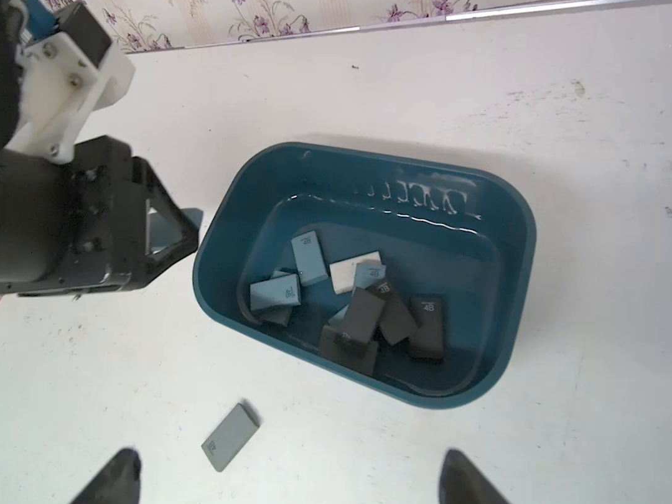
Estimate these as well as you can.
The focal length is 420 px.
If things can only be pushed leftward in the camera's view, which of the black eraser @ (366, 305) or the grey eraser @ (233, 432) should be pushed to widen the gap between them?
the grey eraser

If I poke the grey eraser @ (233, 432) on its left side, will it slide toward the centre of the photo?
yes

